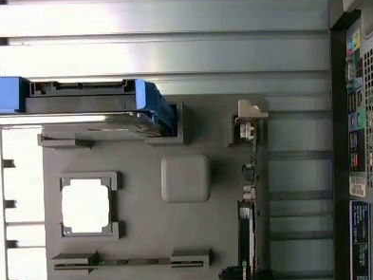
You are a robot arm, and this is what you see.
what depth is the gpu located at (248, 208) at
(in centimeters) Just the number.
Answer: 28.5
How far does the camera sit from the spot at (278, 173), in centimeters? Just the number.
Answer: 36.0
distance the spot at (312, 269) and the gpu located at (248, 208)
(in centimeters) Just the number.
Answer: 12.4
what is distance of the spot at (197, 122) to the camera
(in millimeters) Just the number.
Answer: 366
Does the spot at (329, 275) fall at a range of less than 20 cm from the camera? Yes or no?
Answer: No
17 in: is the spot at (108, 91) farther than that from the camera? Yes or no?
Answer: No
